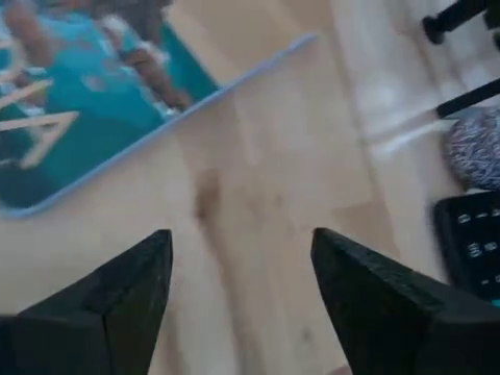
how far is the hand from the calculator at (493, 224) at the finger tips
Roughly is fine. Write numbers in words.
Twenty-two centimetres

